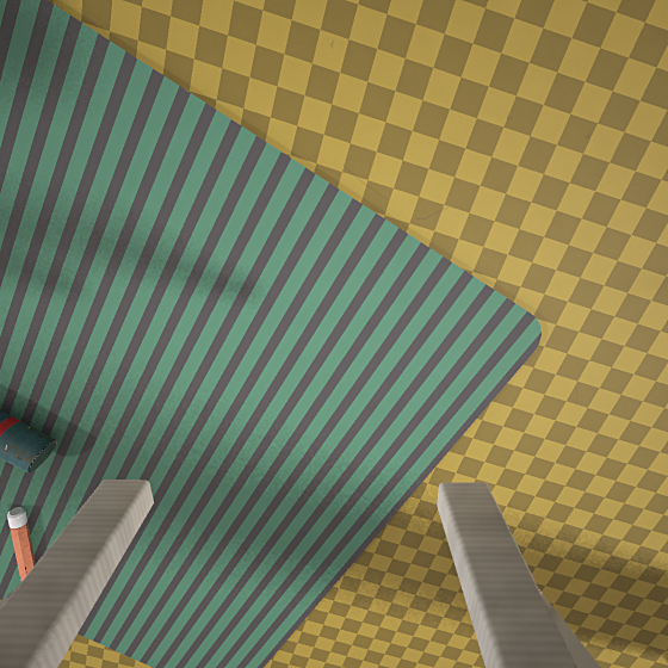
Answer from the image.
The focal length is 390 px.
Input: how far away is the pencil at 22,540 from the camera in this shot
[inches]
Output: ~8.8 inches
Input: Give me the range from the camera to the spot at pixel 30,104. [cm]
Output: ~15.6 centimeters
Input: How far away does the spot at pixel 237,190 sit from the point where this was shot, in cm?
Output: ~16.2 centimeters
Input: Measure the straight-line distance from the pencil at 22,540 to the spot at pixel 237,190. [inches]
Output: ~9.3 inches
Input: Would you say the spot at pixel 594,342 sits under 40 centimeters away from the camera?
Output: Yep
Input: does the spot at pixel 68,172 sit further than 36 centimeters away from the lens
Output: Nope
